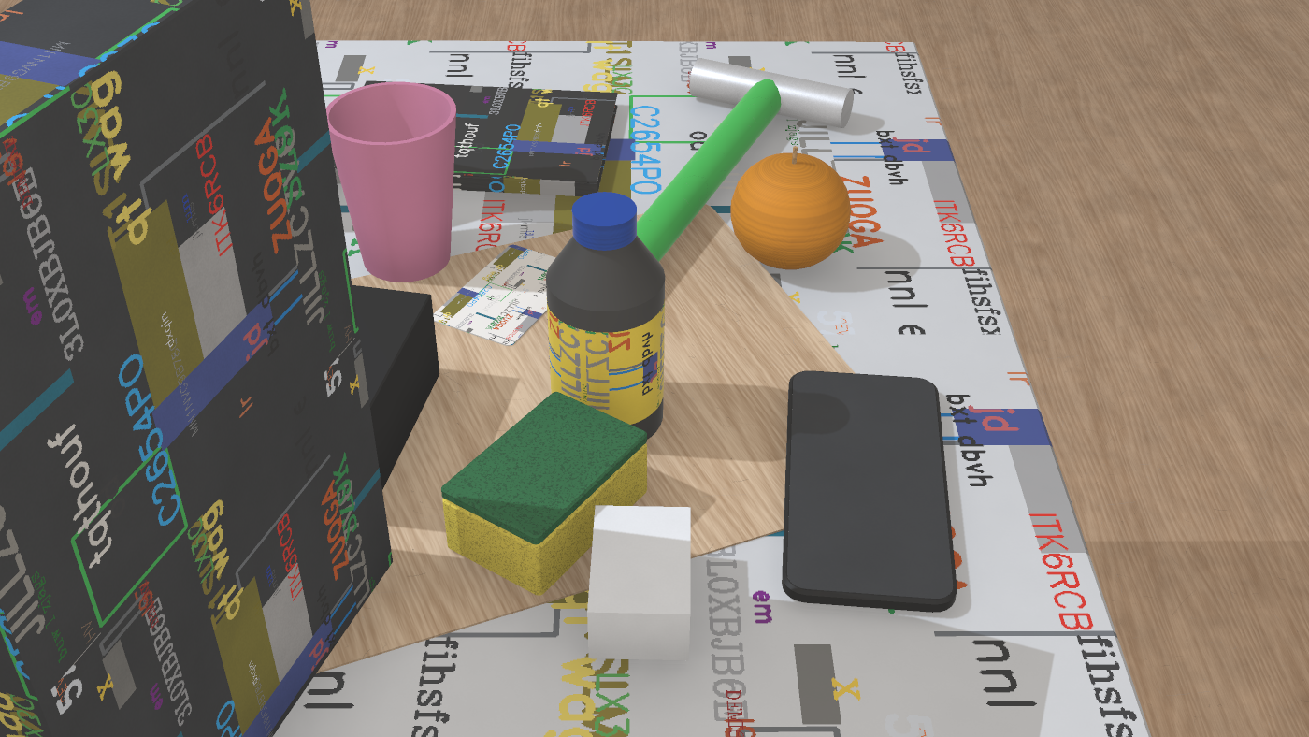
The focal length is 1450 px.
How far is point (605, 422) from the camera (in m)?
0.681
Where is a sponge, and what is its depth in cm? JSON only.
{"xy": [543, 491], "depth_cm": 64.4}
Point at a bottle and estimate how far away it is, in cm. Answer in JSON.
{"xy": [608, 314], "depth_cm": 67.2}
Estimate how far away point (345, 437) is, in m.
0.589
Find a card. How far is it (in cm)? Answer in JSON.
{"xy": [501, 297], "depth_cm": 82.5}
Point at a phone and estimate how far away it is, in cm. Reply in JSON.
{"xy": [867, 494], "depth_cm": 68.8}
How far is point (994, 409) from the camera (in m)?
0.753
